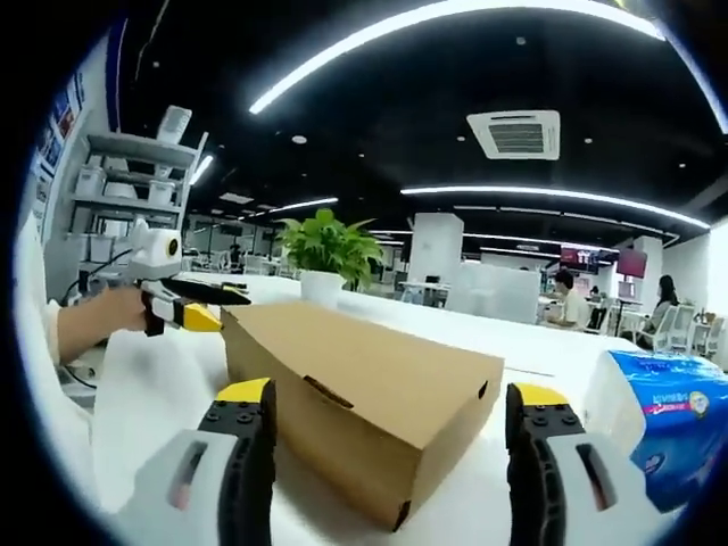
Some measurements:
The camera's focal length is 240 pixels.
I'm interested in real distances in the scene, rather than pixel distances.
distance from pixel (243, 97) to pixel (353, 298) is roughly 263 cm
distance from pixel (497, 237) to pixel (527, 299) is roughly 455 cm
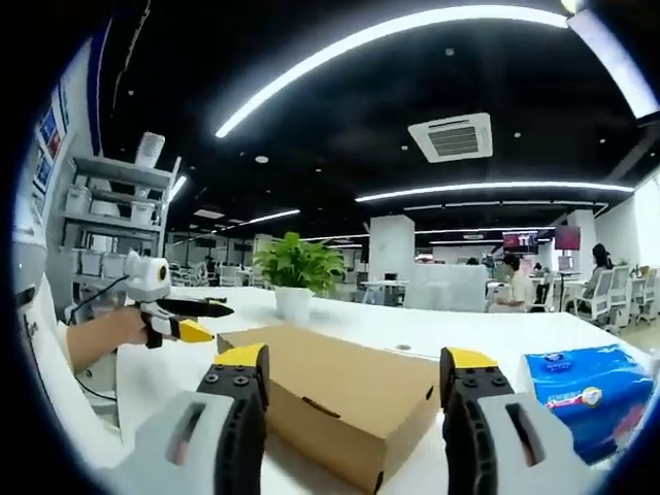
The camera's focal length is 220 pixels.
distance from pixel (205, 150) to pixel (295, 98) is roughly 175 cm
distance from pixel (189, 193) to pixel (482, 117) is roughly 536 cm
